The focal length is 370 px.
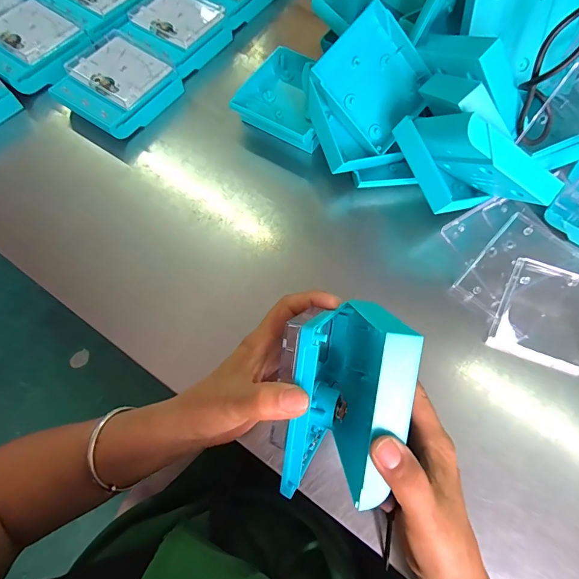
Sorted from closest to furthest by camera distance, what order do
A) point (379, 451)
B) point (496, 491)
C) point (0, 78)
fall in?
point (379, 451)
point (496, 491)
point (0, 78)

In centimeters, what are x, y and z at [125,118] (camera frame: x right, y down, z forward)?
(-18.8, -19.7, 42.2)

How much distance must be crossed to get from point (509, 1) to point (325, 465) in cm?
45.5

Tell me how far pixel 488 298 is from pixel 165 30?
19.84 inches

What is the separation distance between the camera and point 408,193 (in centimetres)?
42.1

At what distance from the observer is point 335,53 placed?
0.365 m

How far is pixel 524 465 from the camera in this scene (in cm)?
31.8

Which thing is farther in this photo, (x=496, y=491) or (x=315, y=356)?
(x=496, y=491)

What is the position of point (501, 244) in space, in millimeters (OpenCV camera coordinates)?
(234, -49, 396)

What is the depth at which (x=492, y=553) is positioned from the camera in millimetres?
297

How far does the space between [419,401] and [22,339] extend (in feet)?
4.090

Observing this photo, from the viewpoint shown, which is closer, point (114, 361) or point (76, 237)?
point (76, 237)

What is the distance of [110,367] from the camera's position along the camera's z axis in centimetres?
111.8

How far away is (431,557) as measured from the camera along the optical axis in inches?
8.56

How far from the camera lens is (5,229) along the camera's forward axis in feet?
1.392

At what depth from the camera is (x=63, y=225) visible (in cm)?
43.9

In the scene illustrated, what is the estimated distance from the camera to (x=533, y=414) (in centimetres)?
33.2

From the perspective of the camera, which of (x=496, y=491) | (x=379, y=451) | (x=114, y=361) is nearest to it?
(x=379, y=451)

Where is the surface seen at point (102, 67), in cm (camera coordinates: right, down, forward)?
(-22.0, -26.2, 43.3)

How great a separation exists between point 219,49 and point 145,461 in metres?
0.504

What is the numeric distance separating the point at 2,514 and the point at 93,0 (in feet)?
1.927

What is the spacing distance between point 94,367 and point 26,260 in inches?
30.82
